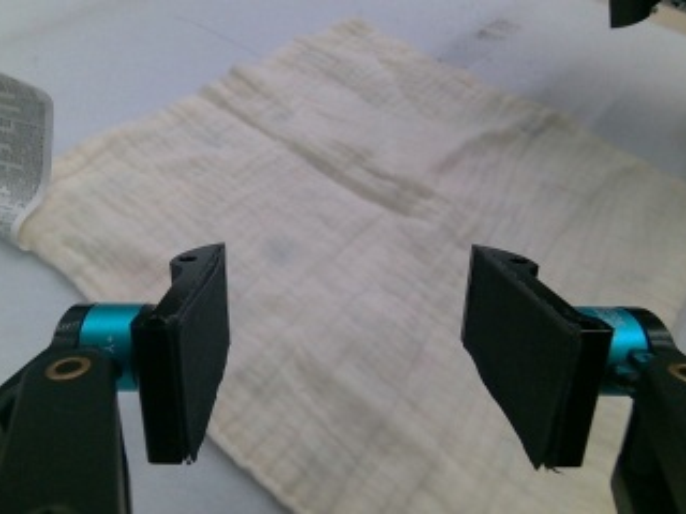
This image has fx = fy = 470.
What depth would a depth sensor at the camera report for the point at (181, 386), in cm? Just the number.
7.0
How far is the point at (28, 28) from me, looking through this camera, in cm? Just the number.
29.9
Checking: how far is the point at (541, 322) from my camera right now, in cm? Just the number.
8.0
